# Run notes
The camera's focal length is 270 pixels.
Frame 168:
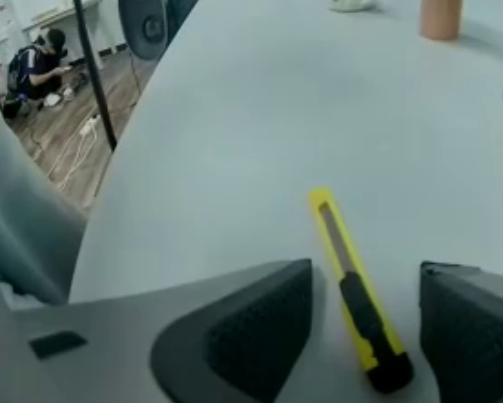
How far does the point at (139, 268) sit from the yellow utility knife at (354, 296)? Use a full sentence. A straight line from the yellow utility knife at (354, 296) to the point at (139, 268) would be 4 inches long.
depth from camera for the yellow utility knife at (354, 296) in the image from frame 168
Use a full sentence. From where the picture was taken, the yellow utility knife at (354, 296) in the image from frame 168 is about 4 inches away.
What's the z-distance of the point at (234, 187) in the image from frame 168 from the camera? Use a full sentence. The distance between the lens and the point at (234, 187) in the image from frame 168 is 7 inches.
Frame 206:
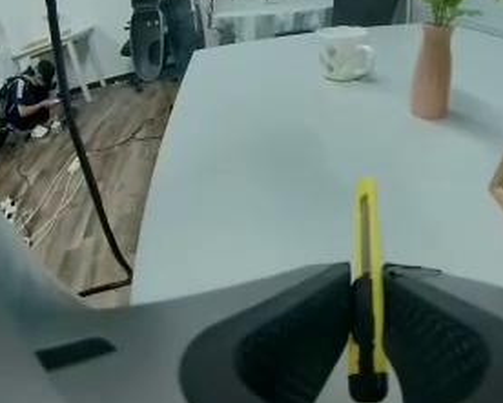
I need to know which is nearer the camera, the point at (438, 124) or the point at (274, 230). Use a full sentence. Looking at the point at (438, 124) and the point at (274, 230), what sits nearer the lens is the point at (274, 230).
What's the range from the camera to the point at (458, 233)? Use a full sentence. From where the picture was taken, the point at (458, 233) is about 7 inches away.
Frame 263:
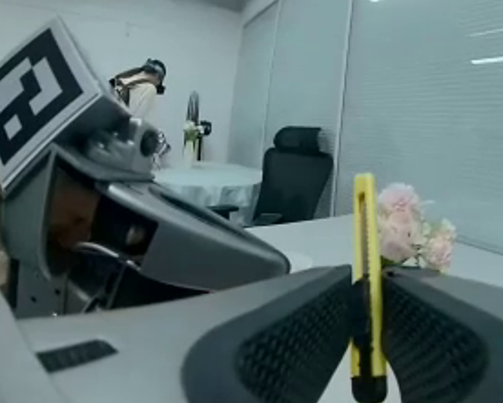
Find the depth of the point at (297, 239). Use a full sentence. From where the picture was taken, the point at (297, 239) is about 38 inches away.
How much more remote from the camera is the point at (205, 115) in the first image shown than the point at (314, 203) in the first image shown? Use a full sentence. The depth offset of the point at (205, 115) in the first image shown relative to the point at (314, 203) in the first image shown is 4 inches.
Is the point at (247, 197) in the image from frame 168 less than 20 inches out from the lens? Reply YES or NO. YES
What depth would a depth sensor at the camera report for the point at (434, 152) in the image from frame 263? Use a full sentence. The distance between the lens and the point at (434, 152) in the image from frame 263 is 35 inches.
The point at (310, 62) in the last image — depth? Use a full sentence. Seen from the camera, the point at (310, 62) in the last image lies at a depth of 68 inches.
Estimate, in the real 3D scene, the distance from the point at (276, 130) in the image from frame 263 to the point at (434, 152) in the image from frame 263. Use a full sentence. The real-world distance between the point at (276, 130) in the image from frame 263 and the point at (434, 152) in the image from frame 263 is approximately 60 inches.
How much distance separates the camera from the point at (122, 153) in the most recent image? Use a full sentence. From the lens, the point at (122, 153) in the most recent image is about 6 inches away.
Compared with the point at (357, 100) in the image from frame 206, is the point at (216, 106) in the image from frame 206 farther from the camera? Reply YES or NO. YES
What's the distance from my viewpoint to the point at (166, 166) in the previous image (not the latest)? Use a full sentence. The point at (166, 166) in the previous image (not the latest) is at a depth of 14 inches.
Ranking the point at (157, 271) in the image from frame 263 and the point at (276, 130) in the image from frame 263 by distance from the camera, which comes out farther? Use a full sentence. Of the two, the point at (157, 271) in the image from frame 263 and the point at (276, 130) in the image from frame 263, the farther is the point at (276, 130) in the image from frame 263.
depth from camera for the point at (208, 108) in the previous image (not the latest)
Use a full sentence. Seen from the camera, the point at (208, 108) in the previous image (not the latest) lies at a depth of 19 inches.
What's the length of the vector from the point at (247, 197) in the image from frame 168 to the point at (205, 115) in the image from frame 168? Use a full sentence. The real-world distance between the point at (247, 197) in the image from frame 168 and the point at (205, 115) in the image from frame 168 is approximately 4 inches.
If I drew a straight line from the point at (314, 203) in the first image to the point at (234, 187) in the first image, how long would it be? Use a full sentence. The distance from the point at (314, 203) in the first image to the point at (234, 187) in the first image is 2 inches.
